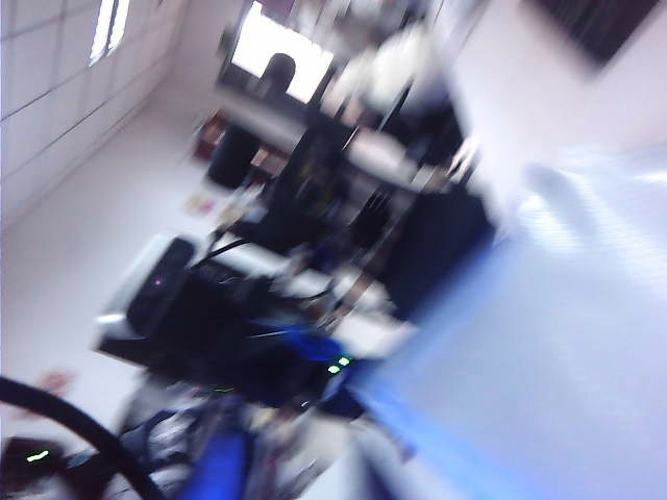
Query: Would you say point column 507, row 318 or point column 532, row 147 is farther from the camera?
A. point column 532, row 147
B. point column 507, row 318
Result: A
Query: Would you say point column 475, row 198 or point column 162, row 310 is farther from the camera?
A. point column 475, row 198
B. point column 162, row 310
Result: A
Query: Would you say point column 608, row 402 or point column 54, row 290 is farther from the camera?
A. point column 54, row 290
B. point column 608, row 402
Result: A
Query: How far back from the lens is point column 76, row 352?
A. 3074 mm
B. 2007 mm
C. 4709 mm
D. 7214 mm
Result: A
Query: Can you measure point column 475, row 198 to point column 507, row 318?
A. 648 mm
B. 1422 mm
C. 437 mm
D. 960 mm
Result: D
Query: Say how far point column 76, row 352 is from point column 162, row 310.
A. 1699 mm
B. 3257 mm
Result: B
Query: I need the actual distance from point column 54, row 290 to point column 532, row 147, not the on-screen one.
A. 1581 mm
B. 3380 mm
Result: B
